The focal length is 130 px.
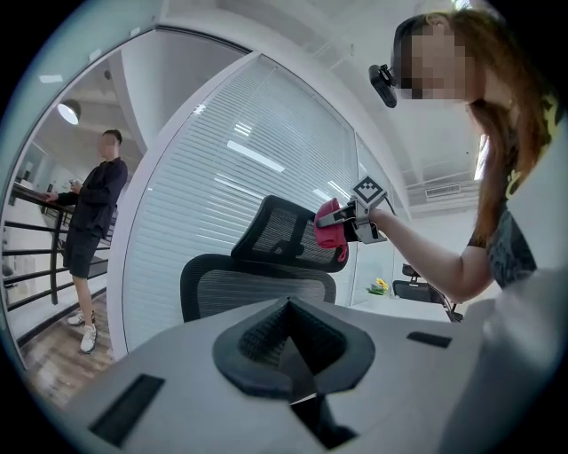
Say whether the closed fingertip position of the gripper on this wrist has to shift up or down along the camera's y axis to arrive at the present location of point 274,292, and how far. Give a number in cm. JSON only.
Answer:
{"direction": "down", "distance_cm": 14.1}

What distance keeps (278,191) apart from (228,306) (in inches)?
17.59

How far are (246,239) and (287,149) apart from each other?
54.6cm

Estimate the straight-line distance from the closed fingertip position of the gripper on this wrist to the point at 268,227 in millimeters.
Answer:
188

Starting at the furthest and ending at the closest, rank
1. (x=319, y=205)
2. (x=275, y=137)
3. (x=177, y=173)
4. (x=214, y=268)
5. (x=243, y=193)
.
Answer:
1. (x=319, y=205)
2. (x=275, y=137)
3. (x=243, y=193)
4. (x=177, y=173)
5. (x=214, y=268)

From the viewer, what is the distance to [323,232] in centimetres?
35.4

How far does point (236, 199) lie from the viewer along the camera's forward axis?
43.9cm

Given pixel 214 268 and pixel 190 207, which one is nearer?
pixel 214 268

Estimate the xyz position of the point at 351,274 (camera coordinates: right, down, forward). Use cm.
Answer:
(42.0, 30.0, 78.3)

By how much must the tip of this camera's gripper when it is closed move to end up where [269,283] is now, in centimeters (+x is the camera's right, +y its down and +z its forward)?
(-5.7, 10.8, 26.0)

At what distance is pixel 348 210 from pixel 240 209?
339mm

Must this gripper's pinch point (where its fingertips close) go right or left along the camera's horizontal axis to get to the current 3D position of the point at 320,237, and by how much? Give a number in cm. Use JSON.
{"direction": "right", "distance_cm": 8.5}

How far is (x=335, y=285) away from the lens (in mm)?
510

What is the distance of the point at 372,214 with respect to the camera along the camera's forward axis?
29.3cm

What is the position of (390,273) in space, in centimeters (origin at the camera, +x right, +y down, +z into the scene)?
(122.8, 54.5, 131.0)

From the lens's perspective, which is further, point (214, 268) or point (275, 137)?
point (275, 137)

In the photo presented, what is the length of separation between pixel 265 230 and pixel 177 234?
0.880 feet

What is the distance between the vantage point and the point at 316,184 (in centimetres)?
69.0

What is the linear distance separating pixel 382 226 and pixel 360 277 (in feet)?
2.38

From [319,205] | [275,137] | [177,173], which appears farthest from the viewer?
[319,205]

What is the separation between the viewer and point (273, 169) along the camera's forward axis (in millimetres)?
544

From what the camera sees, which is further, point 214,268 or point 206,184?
point 206,184

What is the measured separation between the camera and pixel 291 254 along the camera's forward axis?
35.0 cm

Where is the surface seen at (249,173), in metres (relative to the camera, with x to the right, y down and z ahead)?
(-0.138, -0.207, 0.479)

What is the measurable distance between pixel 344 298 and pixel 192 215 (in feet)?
2.86

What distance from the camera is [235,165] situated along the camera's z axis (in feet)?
1.47

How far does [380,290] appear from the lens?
0.71m
